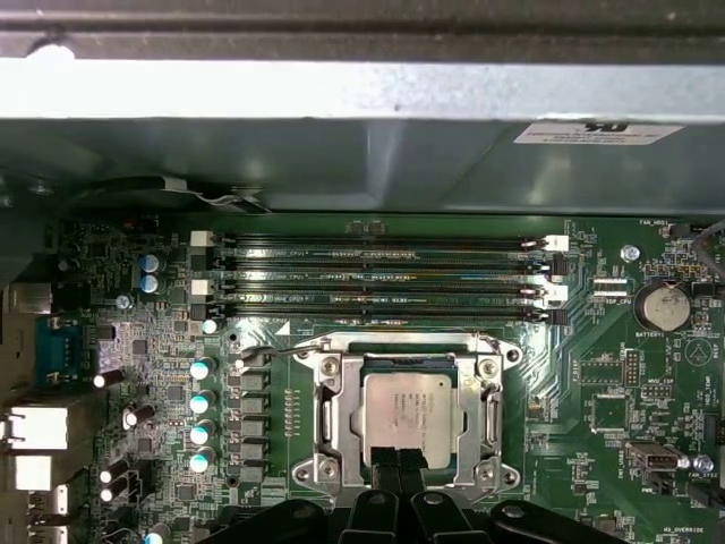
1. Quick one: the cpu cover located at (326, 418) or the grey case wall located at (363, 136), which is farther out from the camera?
From the camera's viewpoint, the farther of the grey case wall located at (363, 136) and the cpu cover located at (326, 418) is the cpu cover.
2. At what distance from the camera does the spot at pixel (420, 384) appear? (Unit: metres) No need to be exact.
From where the picture was taken, the spot at pixel (420, 384) is about 0.19 metres away.
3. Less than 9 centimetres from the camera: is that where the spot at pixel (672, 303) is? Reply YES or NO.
NO
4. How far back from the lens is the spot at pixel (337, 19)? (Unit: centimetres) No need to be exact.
Measured from the camera, the spot at pixel (337, 19) is 5 centimetres away.
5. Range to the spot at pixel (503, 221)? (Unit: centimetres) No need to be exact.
From the viewpoint of this photo, the spot at pixel (503, 221) is 20 centimetres away.
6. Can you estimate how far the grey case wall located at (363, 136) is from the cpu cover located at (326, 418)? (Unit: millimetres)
Measured in 3D, the distance from the cpu cover located at (326, 418) to the grey case wall located at (363, 136) is 131 millimetres.
